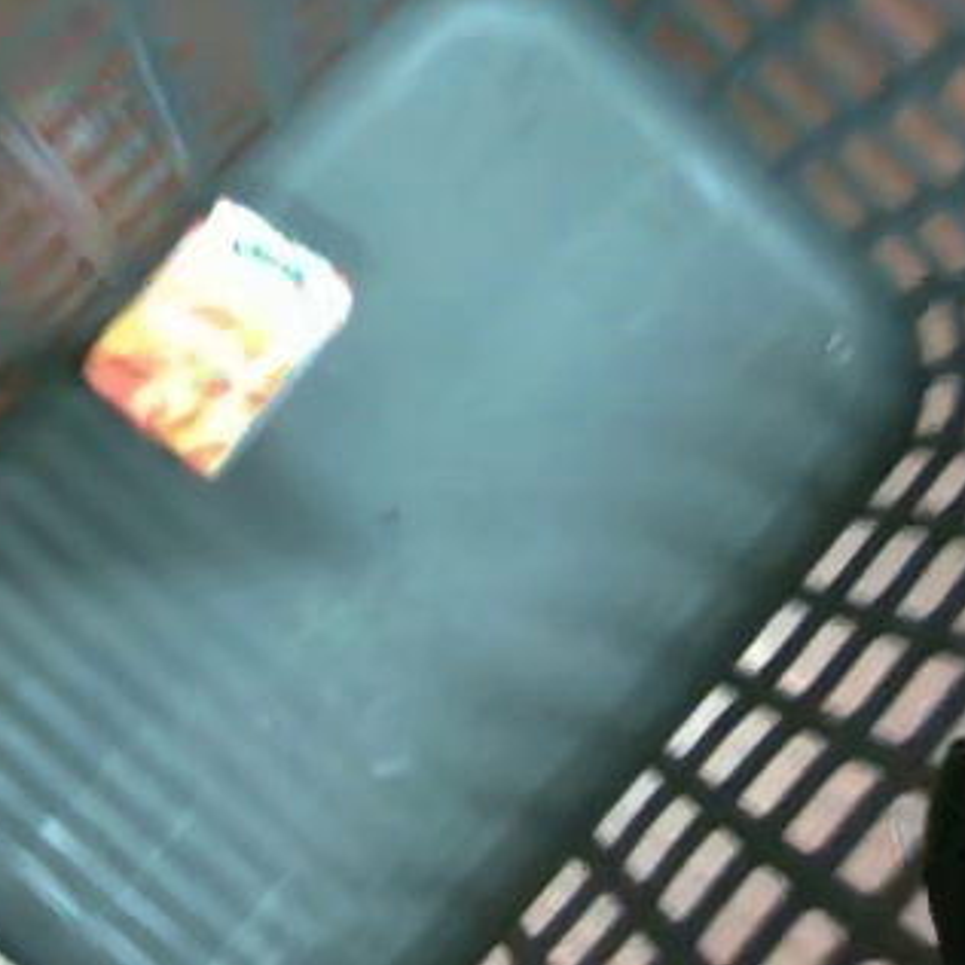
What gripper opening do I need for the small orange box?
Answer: Around 3.0in.
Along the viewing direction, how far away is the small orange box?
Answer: Around 12.2in.
